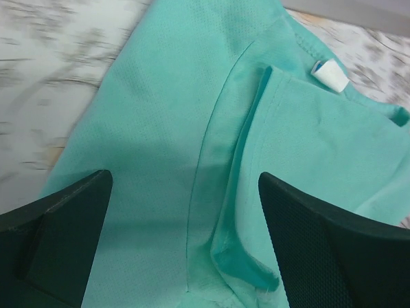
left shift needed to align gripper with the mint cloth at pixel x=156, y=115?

Yes

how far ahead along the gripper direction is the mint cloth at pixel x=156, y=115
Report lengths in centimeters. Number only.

3.0

